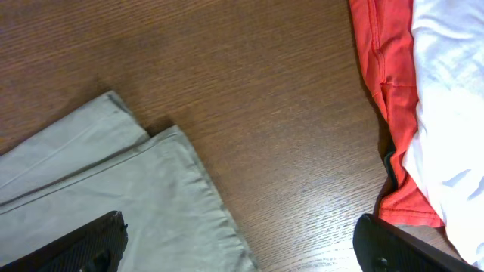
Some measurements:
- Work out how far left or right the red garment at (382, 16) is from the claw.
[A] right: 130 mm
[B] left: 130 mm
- A
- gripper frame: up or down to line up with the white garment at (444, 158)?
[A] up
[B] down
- B
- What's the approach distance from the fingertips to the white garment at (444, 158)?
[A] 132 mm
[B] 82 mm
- A
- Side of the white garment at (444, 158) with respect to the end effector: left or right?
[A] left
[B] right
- B
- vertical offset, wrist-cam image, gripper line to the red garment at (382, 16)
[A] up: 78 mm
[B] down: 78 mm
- A
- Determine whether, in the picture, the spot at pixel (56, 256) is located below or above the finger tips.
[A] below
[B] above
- A
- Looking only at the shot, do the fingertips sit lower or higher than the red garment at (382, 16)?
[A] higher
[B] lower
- B
